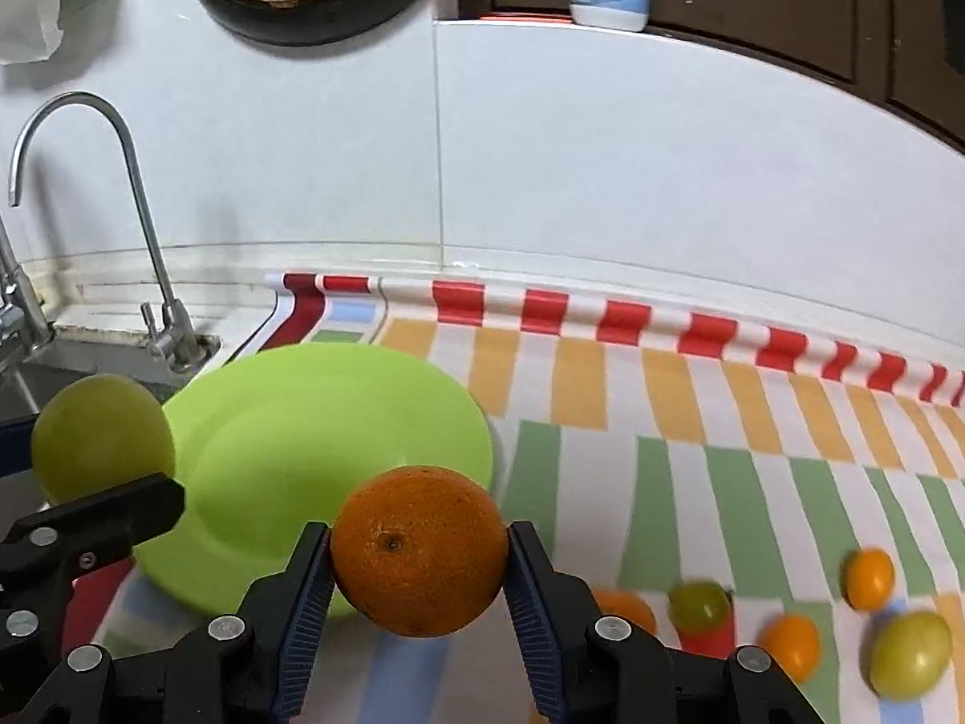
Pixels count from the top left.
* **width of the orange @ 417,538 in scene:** 0.039 meters.
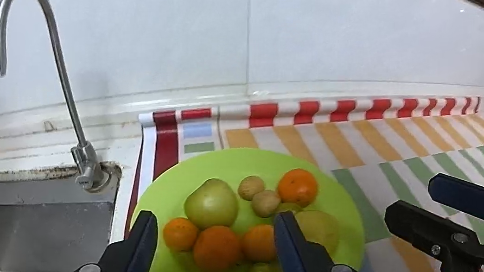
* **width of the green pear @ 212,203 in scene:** 0.046 meters.
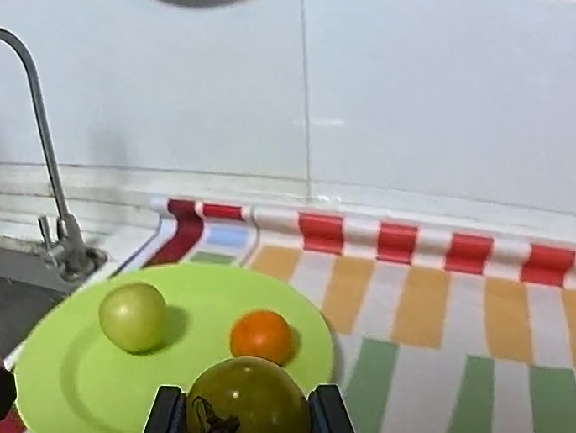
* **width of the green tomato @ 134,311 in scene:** 0.049 meters.
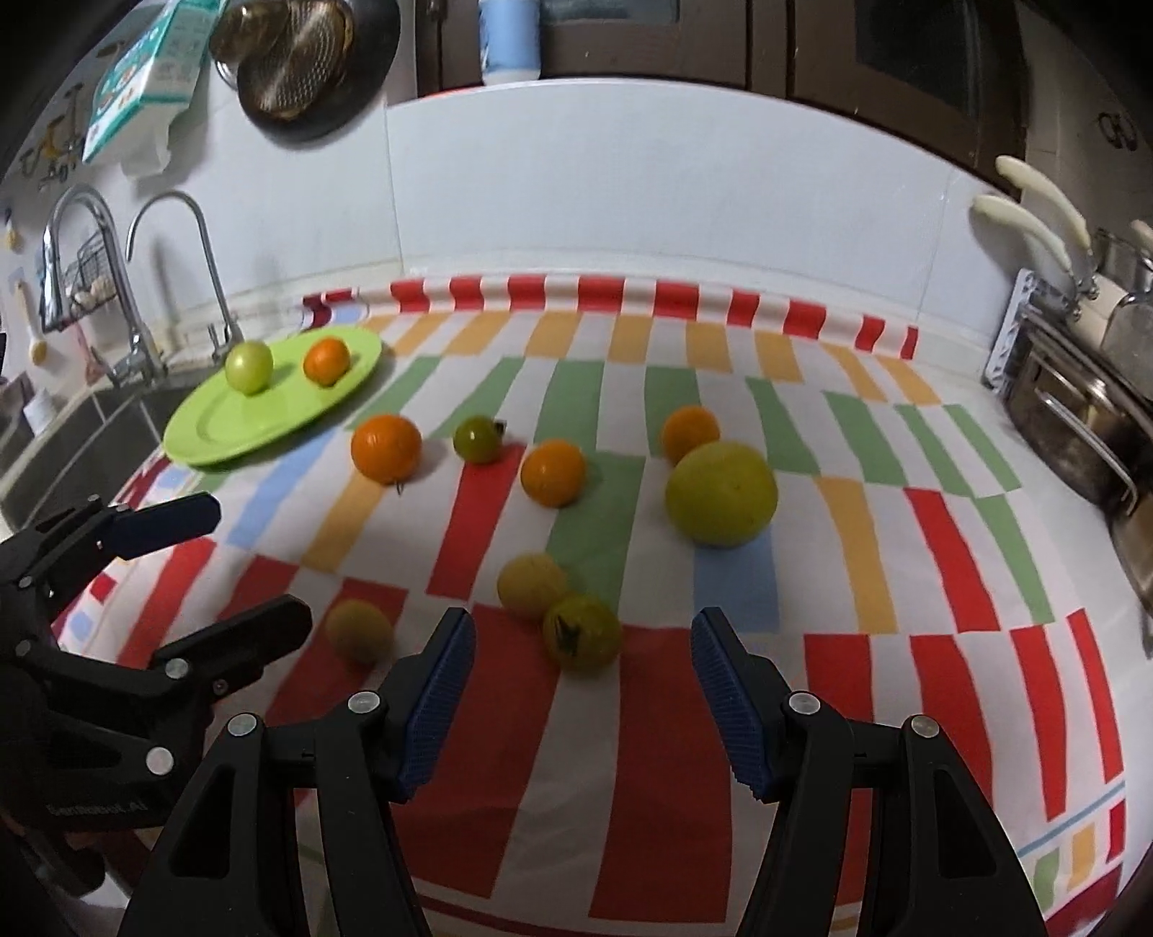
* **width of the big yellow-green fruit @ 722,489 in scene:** 0.050 meters.
